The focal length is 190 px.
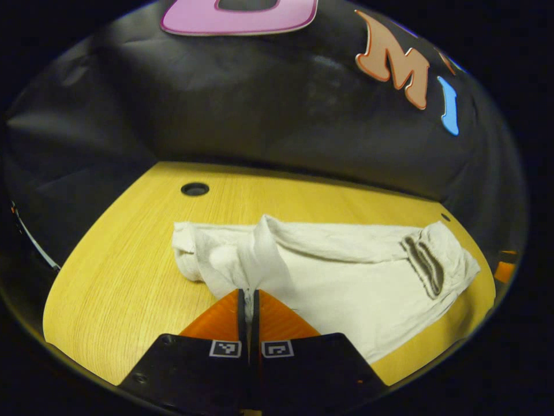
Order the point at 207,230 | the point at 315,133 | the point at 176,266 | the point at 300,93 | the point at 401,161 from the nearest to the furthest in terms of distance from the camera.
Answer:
the point at 176,266
the point at 207,230
the point at 300,93
the point at 315,133
the point at 401,161

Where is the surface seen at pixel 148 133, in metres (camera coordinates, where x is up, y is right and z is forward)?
(0.160, -0.230, 0.254)

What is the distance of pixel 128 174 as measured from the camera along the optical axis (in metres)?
0.297

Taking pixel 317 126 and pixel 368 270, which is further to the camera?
pixel 317 126

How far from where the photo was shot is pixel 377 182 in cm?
47.6

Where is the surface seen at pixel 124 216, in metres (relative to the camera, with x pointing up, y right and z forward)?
(-0.014, -0.221, 0.203)

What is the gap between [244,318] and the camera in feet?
0.303

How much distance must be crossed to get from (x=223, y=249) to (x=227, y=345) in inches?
4.98

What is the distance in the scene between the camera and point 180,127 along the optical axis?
0.879 ft

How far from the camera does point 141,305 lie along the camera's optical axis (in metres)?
0.112

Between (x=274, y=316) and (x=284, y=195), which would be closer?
(x=274, y=316)

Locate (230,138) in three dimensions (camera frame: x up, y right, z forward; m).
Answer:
(0.148, -0.083, 0.315)

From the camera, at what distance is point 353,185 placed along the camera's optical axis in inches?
18.07

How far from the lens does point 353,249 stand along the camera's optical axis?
0.747ft

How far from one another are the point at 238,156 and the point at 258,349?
14.07 inches

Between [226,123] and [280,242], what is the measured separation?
24.6 cm

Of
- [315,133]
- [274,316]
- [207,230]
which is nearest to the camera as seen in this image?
[274,316]

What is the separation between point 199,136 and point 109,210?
21.9cm

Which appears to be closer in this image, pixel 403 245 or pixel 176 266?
pixel 176 266

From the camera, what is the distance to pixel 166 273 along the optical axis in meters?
0.152

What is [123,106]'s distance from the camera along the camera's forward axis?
186mm

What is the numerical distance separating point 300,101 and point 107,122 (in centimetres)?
36.1

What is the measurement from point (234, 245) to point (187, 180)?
201 mm
